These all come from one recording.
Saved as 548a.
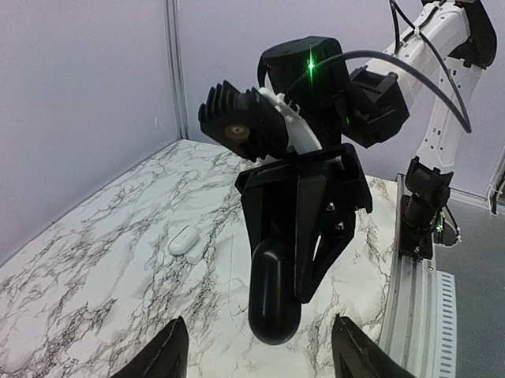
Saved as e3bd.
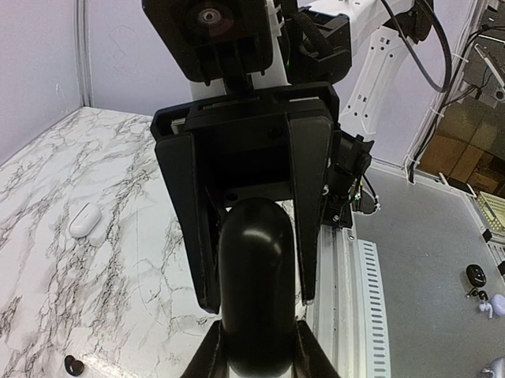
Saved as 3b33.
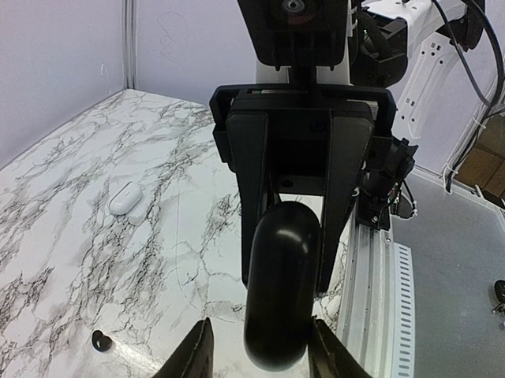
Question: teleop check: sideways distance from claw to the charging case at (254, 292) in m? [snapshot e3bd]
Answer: 0.002 metres to the left

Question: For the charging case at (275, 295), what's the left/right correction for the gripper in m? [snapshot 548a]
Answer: 0.009 metres to the right

